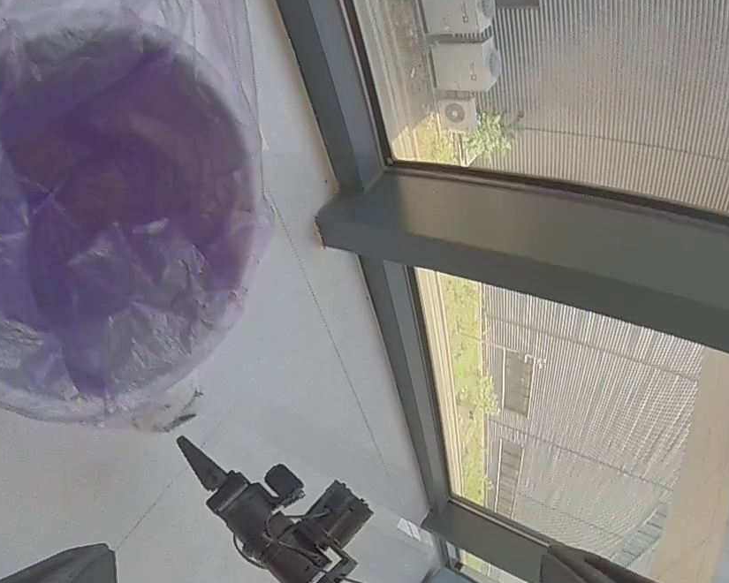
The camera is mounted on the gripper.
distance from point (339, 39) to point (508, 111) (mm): 249
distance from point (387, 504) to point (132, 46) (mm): 1377
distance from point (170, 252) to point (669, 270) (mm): 514
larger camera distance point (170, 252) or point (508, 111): point (508, 111)
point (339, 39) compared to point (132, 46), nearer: point (132, 46)
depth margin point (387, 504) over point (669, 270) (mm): 841
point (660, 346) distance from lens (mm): 722
